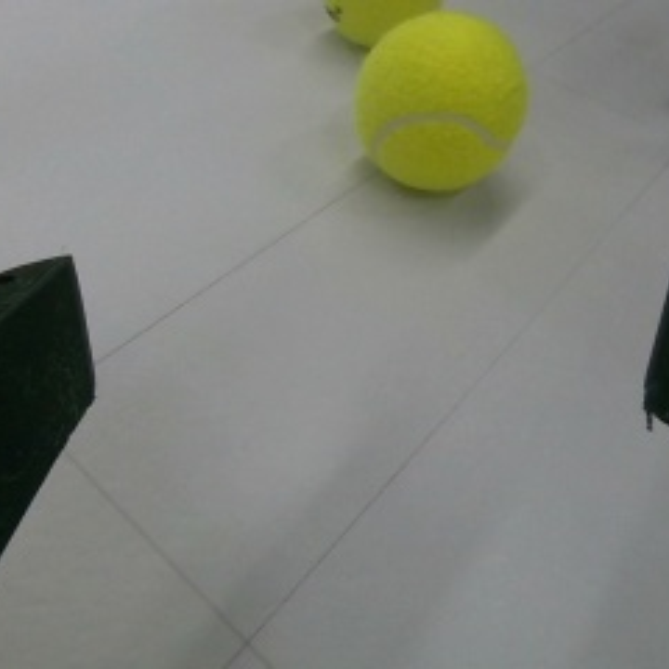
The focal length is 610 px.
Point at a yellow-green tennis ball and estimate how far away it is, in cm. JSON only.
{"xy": [444, 82], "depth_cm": 20.9}
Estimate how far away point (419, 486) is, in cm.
16.9
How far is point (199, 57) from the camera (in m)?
0.317
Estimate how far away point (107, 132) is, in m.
0.266
